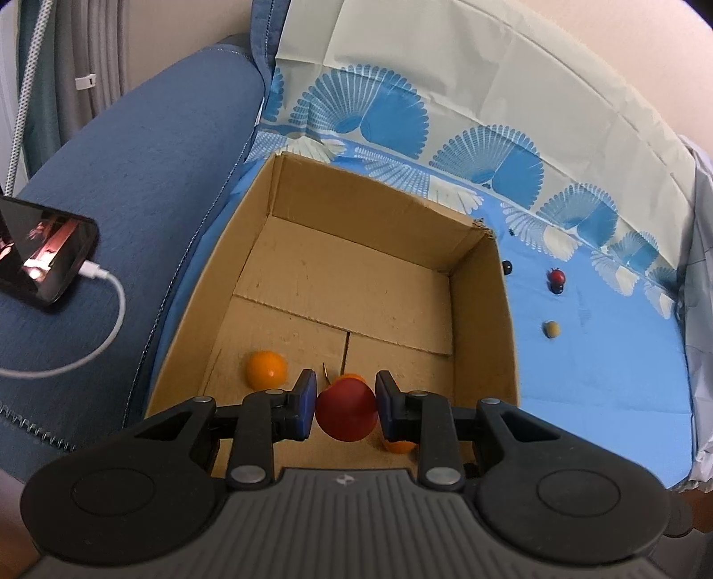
Of pixel [297, 90] and pixel [469, 383], the one farther from the camera is pixel [297, 90].
The depth of pixel [556, 179] is 61.9 centimetres.
From the lens, pixel [215, 52] is about 44.1 centimetres away.
Of the two, pixel [413, 242] and pixel [158, 228], the one nearest the camera is pixel [158, 228].
Between pixel [297, 90] and pixel [413, 242], the distance is 35.8 centimetres.
The real-world distance between pixel [599, 340] and pixel [556, 179] is approximately 37.2 centimetres.
